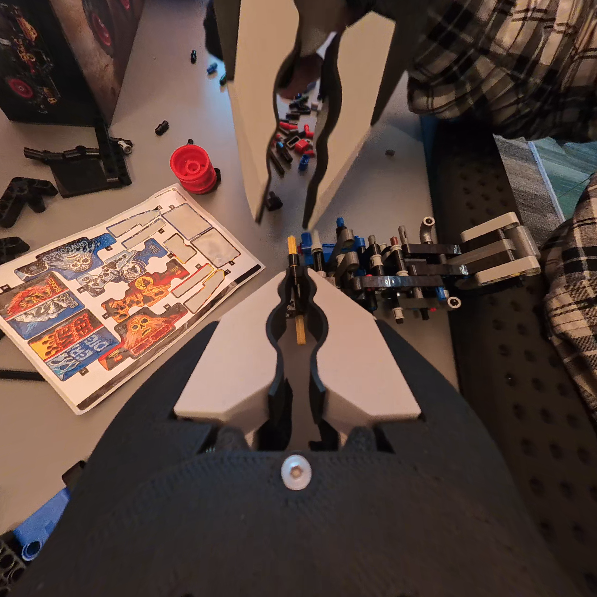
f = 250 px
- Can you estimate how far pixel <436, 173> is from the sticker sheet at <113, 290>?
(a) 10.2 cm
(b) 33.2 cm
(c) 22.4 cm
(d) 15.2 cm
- (b) 33.2 cm
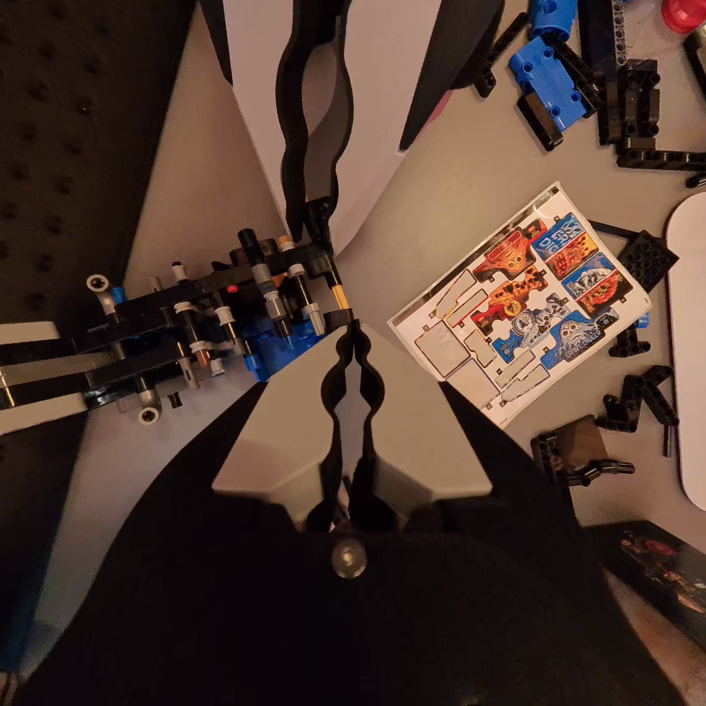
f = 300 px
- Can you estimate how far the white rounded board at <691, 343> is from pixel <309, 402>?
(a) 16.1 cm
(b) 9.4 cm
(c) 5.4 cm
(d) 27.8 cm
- (d) 27.8 cm
